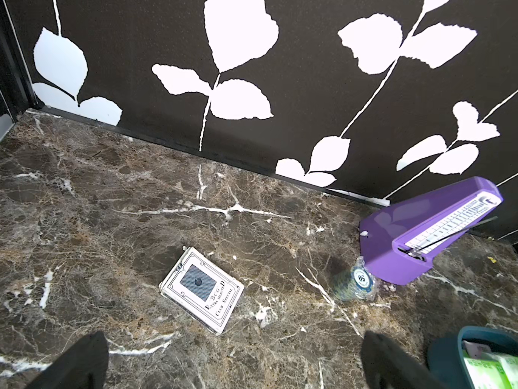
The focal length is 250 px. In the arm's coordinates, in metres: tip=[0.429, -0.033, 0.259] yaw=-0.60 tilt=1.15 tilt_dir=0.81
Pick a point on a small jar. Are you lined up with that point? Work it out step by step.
Small jar: at (355, 282)
Spot straight below the gripper: (165, 387)
Error right in the picture ~ 0.247 m
Error up in the picture ~ 0.119 m
Picture right, in the arm's axes = (cos(yaw), sin(yaw)) = (cos(-0.60), sin(-0.60)) = (0.825, -0.565)
Picture up, in the arm's axes = (-sin(yaw), cos(yaw)) = (0.565, 0.825)
Move = error right * picture right + error up * picture up = 0.247 * (0.825, -0.565) + 0.119 * (0.565, 0.825) = (0.271, -0.041) m
New position = tip + move = (0.429, -0.033) + (0.271, -0.041) = (0.700, -0.074) m
Distance to move = sqrt(0.271**2 + (-0.041)**2) = 0.274 m
Lined up (within 0.02 m)? 0.274 >= 0.02, so no
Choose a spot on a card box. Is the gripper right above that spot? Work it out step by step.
Card box: at (201, 290)
Spot straight below the gripper: (165, 387)
Error right in the picture ~ 0.027 m
Error up in the picture ~ 0.096 m
Picture right, in the arm's axes = (cos(yaw), sin(yaw)) = (cos(-0.60), sin(-0.60)) = (0.825, -0.565)
Picture up, in the arm's axes = (-sin(yaw), cos(yaw)) = (0.565, 0.825)
Move = error right * picture right + error up * picture up = 0.027 * (0.825, -0.565) + 0.096 * (0.565, 0.825) = (0.077, 0.064) m
New position = tip + move = (0.429, -0.033) + (0.077, 0.064) = (0.506, 0.031) m
Distance to move = sqrt(0.077**2 + 0.064**2) = 0.100 m
Lined up (within 0.02 m)? 0.100 >= 0.02, so no
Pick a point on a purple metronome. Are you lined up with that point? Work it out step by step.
Purple metronome: at (428, 233)
Spot straight below the gripper: (165, 387)
Error right in the picture ~ 0.353 m
Error up in the picture ~ 0.182 m
Picture right, in the arm's axes = (cos(yaw), sin(yaw)) = (cos(-0.60), sin(-0.60)) = (0.825, -0.565)
Picture up, in the arm's axes = (-sin(yaw), cos(yaw)) = (0.565, 0.825)
Move = error right * picture right + error up * picture up = 0.353 * (0.825, -0.565) + 0.182 * (0.565, 0.825) = (0.394, -0.049) m
New position = tip + move = (0.429, -0.033) + (0.394, -0.049) = (0.823, -0.082) m
Distance to move = sqrt(0.394**2 + (-0.049)**2) = 0.397 m
Lined up (within 0.02 m)? 0.397 >= 0.02, so no
